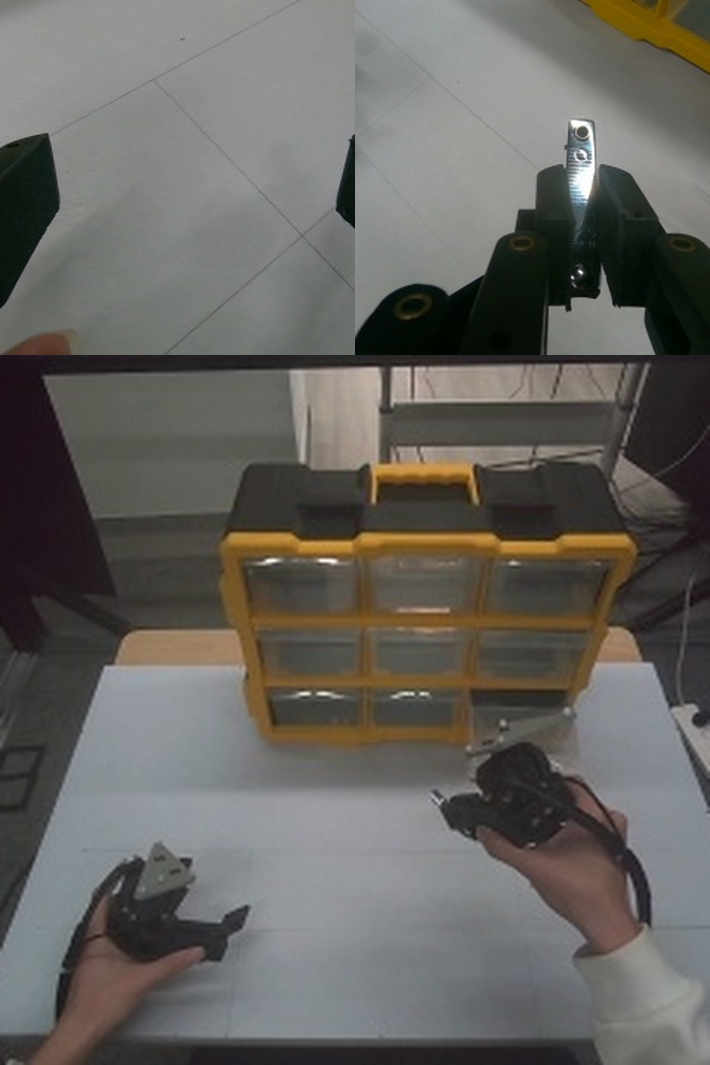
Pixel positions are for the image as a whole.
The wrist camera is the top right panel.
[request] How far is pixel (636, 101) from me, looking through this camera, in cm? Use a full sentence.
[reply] The camera sees pixel (636, 101) at a depth of 26.7 centimetres.
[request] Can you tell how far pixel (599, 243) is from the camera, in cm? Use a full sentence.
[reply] From the viewpoint of this photo, pixel (599, 243) is 9.3 centimetres away.
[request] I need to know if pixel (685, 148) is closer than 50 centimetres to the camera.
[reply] Yep
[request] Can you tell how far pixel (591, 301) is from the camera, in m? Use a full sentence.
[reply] The range from the camera to pixel (591, 301) is 0.217 metres.
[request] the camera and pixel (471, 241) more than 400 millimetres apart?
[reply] Nope
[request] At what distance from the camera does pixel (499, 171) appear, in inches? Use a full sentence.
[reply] Pixel (499, 171) has a depth from the camera of 10.4 inches.
